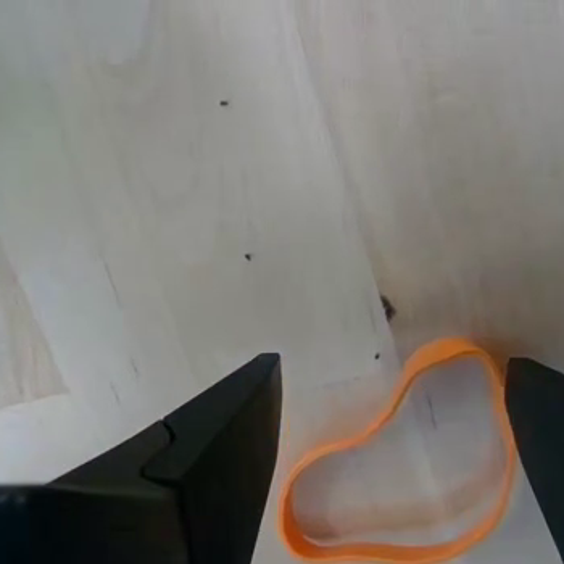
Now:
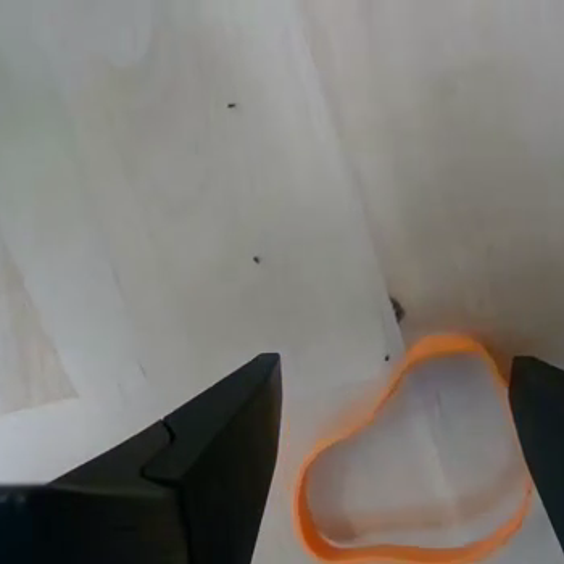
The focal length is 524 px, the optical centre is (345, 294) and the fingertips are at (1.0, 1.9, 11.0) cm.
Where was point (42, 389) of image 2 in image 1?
[34, 385]
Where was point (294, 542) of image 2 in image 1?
[277, 542]
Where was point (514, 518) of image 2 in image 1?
[491, 516]
